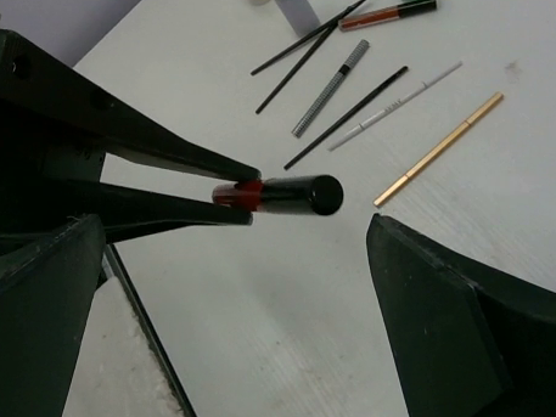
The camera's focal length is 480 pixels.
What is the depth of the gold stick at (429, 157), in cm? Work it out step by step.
Physical size ~ 15.2 cm
Endpoints: (375, 206), (501, 94)
Apparent size = sqrt((501 - 375)**2 + (206 - 94)**2) = 169 px
Depth = focal length * physical size / apparent size = 480 * 15.2 / 169 = 43.2 cm
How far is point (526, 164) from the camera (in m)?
0.403
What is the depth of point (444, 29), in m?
0.485
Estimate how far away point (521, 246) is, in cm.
38.3
